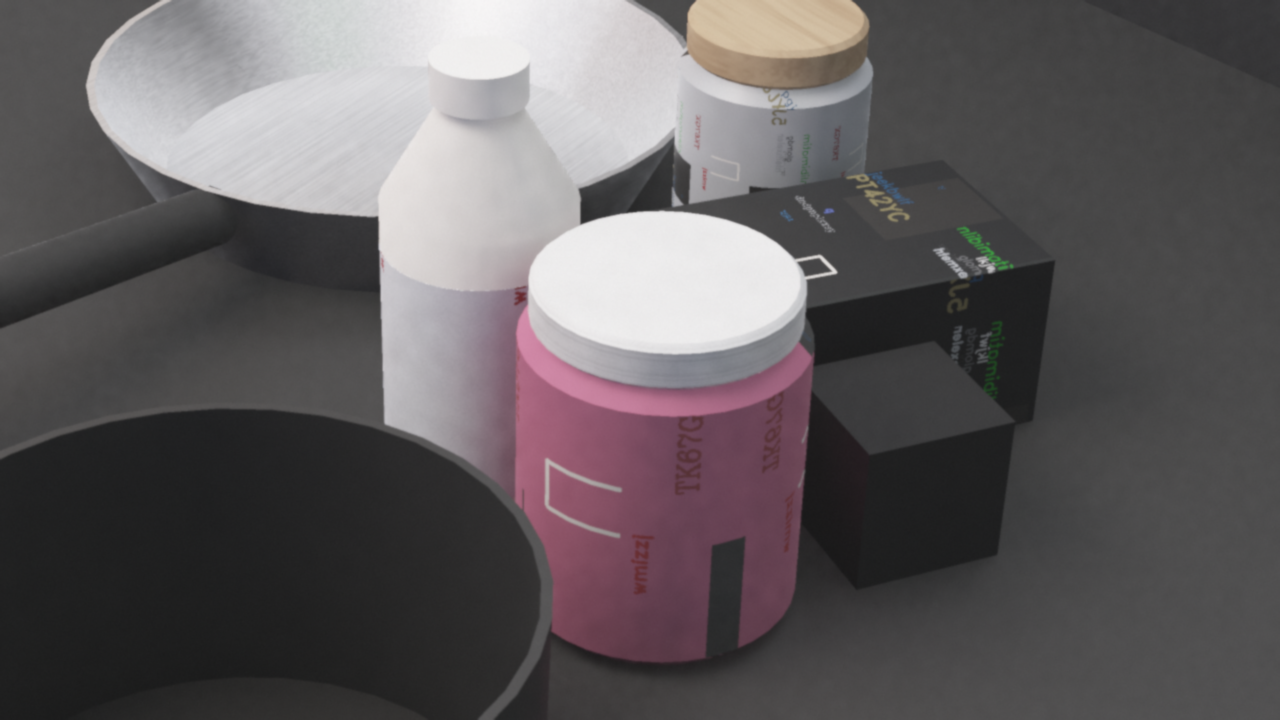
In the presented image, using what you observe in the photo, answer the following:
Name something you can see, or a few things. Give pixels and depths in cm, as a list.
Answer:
- pan (332, 128): 100.0 cm
- cube (903, 465): 73.1 cm

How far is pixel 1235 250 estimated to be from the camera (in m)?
0.944

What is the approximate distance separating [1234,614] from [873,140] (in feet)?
1.083

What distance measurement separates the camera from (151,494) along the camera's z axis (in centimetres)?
66.2

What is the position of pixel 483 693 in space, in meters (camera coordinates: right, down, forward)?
(-0.043, 0.091, 0.660)

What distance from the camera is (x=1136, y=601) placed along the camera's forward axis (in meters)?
0.750

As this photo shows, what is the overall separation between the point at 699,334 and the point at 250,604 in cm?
15.0

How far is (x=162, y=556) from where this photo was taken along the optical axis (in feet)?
2.206

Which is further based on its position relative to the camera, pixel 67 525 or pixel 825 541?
pixel 825 541

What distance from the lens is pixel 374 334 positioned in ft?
2.855

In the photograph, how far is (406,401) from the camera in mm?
750

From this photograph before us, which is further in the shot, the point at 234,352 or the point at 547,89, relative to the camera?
the point at 547,89

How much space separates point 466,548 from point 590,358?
6.4cm

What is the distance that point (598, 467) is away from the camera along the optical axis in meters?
0.676

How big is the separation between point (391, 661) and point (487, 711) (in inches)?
5.46

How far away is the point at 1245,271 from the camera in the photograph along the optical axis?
93.0 centimetres

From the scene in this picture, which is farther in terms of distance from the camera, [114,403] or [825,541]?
[114,403]

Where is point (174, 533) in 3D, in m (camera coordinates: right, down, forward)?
(-0.129, 0.048, 0.670)
